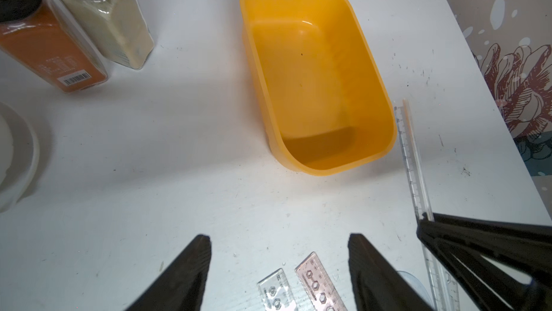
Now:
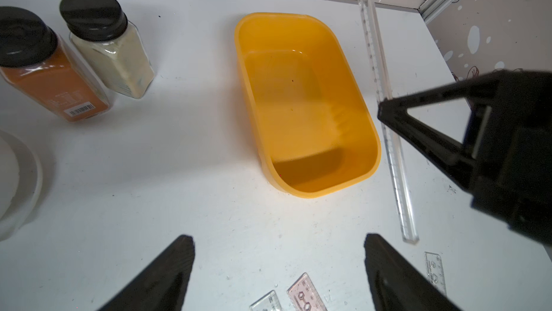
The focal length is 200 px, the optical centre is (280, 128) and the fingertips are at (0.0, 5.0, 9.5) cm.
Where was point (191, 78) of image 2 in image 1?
[193, 48]
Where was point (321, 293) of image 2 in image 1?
[329, 272]
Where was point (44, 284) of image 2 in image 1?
[47, 257]
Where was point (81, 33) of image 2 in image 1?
out of view
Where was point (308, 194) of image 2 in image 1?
[319, 172]
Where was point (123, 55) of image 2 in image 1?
[118, 16]
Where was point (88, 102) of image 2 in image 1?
[83, 70]
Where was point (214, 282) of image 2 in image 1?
[221, 259]
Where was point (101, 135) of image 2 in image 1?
[99, 108]
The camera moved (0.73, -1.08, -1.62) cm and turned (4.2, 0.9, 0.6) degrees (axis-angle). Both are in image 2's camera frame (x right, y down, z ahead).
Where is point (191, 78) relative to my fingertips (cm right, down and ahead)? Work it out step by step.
Same point in image 1: (193, 48)
Lens distortion: small, but non-square pixels can throw off triangulation
Depth by eye ≈ 28.9 cm
Right of the camera ≈ -12.8 cm
Down from the camera ≈ -6.8 cm
From the fingertips = (right, down, depth) - fingertips = (-12.8, -6.8, 28.9) - (0.0, 5.0, 9.5) = (-12.8, -11.8, 19.4) cm
Between the fingers? no
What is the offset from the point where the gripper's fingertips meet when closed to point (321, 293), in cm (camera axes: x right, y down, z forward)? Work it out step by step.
Same point in image 1: (329, 272)
Lens distortion: small
With the camera's turn undone = (329, 272) rotated by (-4.2, -0.9, -0.6) degrees = (330, 294)
Shift in x = 330 - 321 = 9 px, too small to triangulate
Depth by eye ≈ 24.6 cm
Right of the camera ≈ 5.0 cm
Down from the camera ≈ 19.0 cm
From the fingertips = (right, down, depth) - fingertips = (5.0, 19.0, 24.6) - (0.0, 5.0, 9.5) = (5.0, 14.0, 15.1) cm
Between the fingers? no
